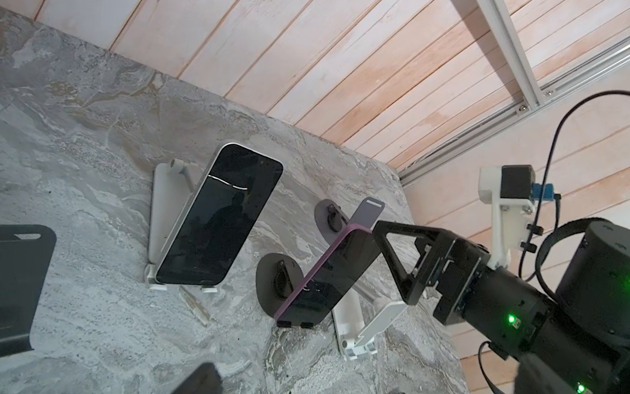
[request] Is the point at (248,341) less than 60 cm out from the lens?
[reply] Yes.
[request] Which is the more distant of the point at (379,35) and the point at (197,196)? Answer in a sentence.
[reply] The point at (379,35) sits farther back.
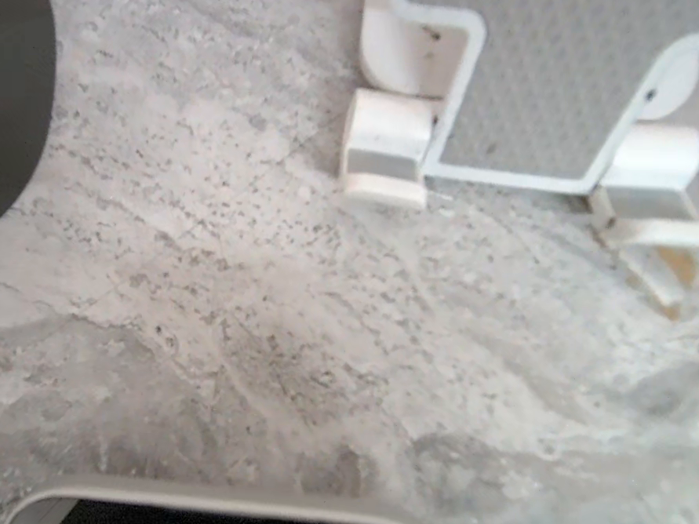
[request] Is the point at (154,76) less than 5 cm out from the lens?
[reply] No.
